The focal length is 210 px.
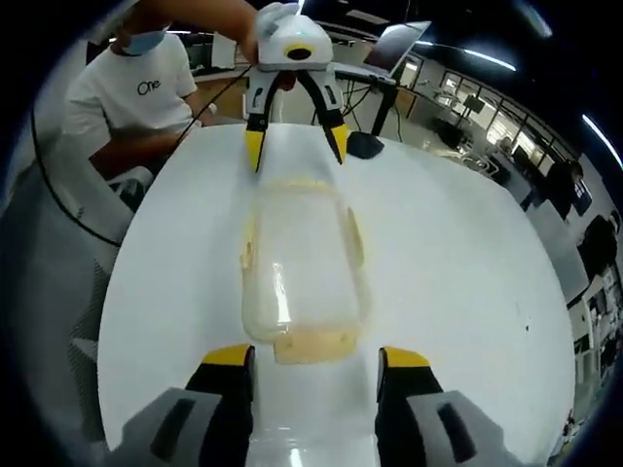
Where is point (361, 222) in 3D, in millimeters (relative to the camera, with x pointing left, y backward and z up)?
(-59, -239, 31)

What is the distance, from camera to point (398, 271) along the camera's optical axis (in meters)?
0.207

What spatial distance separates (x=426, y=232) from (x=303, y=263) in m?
0.184

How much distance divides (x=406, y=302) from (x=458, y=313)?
81 millimetres

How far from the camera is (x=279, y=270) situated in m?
0.184

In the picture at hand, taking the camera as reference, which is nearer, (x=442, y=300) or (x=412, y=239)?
(x=442, y=300)

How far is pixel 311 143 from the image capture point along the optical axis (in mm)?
341

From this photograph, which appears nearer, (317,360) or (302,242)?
(317,360)

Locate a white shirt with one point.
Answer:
(131, 88)

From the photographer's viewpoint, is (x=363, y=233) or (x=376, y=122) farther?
(x=376, y=122)

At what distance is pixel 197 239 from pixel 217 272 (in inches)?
1.87

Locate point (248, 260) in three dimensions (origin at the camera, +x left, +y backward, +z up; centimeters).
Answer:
(5.9, -18.5, -1.1)

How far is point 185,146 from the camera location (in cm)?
28.9

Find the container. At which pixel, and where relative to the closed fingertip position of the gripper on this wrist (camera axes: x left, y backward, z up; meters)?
[297,263], offset (0.025, -0.065, 0.041)

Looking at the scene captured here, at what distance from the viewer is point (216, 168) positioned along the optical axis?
25.8 centimetres

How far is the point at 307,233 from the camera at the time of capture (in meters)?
0.214

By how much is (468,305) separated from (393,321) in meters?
0.123

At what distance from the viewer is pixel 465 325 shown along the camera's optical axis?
17.9 centimetres

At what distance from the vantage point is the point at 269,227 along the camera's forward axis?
0.692 feet
